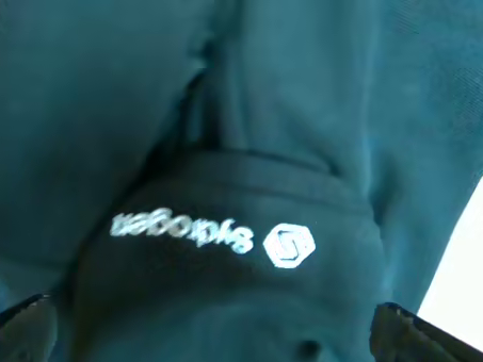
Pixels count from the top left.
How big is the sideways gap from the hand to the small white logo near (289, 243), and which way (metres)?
Right 0.028 m.
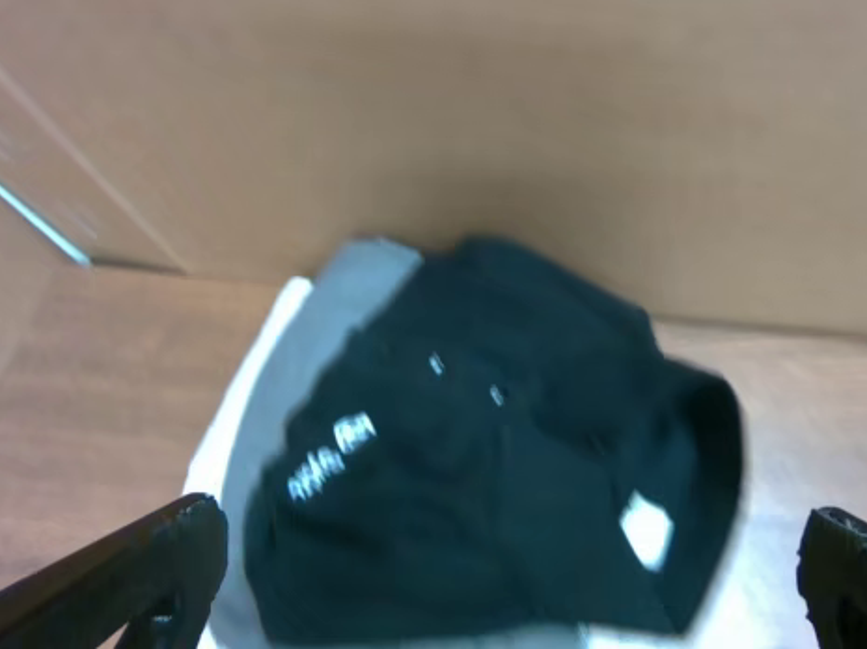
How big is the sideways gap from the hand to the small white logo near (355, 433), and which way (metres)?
Left 0.088 m.
